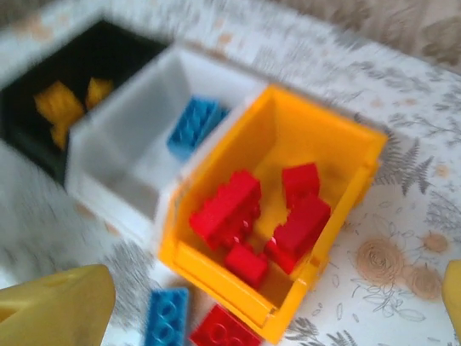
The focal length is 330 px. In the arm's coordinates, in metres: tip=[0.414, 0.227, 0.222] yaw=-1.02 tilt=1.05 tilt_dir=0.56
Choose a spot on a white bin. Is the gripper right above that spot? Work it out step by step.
White bin: pixel (118, 139)
Going straight down, the gripper lands at: (284, 342)
Error right in the picture ≈ -0.160 m
Error up in the picture ≈ 0.179 m
Picture right, in the arm's axes = (cos(yaw), sin(yaw)) = (cos(-1.02), sin(-1.02)) = (0.523, -0.852)
Picture up, in the arm's axes = (-sin(yaw), cos(yaw)) = (0.852, 0.523)
Move = error right * picture right + error up * picture up = -0.160 * (0.523, -0.852) + 0.179 * (0.852, 0.523) = (0.069, 0.230) m
New position = tip + move = (0.414, 0.227) + (0.069, 0.230) = (0.483, 0.457) m
Distance to move = sqrt(0.069^2 + 0.230^2) = 0.240 m
Lined up (within 0.02 m)? 0.240 >= 0.02, so no
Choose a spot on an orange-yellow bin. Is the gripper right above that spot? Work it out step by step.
Orange-yellow bin: pixel (323, 130)
Going straight down, the gripper lands at: (284, 342)
Error right in the picture ≈ 0.042 m
Error up in the picture ≈ 0.166 m
Picture right, in the arm's axes = (cos(yaw), sin(yaw)) = (cos(-1.02), sin(-1.02)) = (0.523, -0.852)
Picture up, in the arm's axes = (-sin(yaw), cos(yaw)) = (0.852, 0.523)
Move = error right * picture right + error up * picture up = 0.042 * (0.523, -0.852) + 0.166 * (0.852, 0.523) = (0.163, 0.051) m
New position = tip + move = (0.414, 0.227) + (0.163, 0.051) = (0.577, 0.278) m
Distance to move = sqrt(0.163^2 + 0.051^2) = 0.171 m
Lined up (within 0.02 m)? 0.171 >= 0.02, so no
